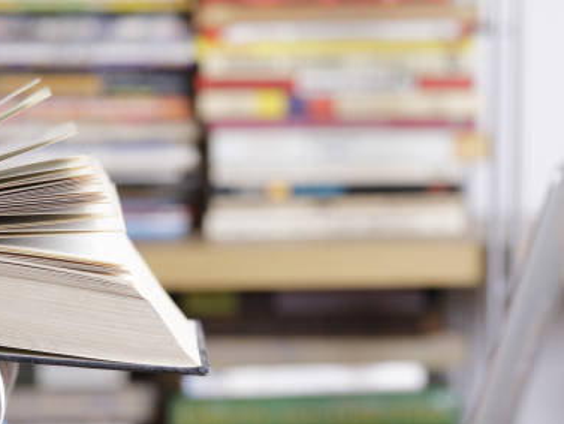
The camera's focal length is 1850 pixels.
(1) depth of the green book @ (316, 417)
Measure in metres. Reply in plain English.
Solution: Around 1.59 m.
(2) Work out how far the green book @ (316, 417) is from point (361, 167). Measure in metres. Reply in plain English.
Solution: About 0.22 m, straight-line.
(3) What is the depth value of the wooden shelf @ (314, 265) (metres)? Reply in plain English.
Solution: Close to 1.54 m.
